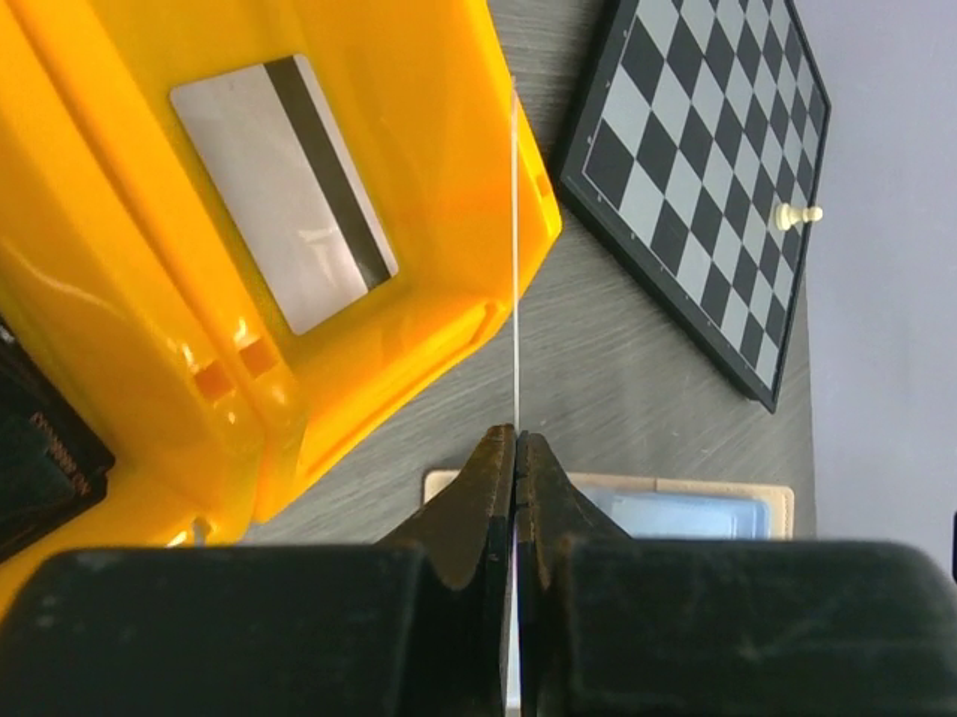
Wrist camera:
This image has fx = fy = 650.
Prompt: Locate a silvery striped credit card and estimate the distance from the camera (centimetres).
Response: <286, 209>, 22.0 cm

